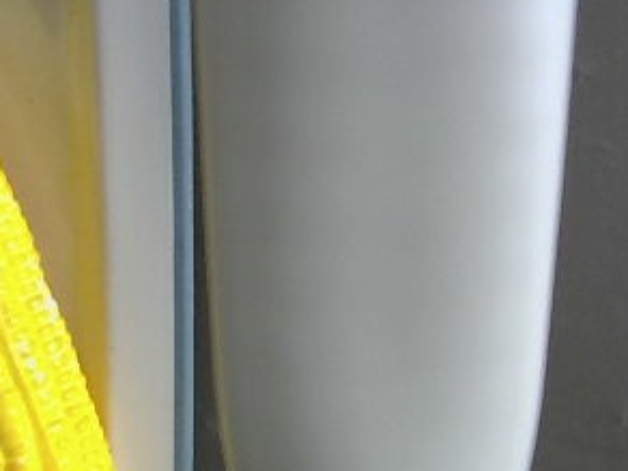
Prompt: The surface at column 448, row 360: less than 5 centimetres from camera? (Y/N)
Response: N

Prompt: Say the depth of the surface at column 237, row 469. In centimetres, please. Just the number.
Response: 11.6

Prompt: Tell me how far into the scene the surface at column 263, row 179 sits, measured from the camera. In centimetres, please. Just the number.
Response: 11.0

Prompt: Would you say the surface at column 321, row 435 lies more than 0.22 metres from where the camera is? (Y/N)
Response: N

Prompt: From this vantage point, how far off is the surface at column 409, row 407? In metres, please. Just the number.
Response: 0.108

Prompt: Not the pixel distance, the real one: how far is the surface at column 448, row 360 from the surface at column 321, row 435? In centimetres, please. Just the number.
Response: 1.6

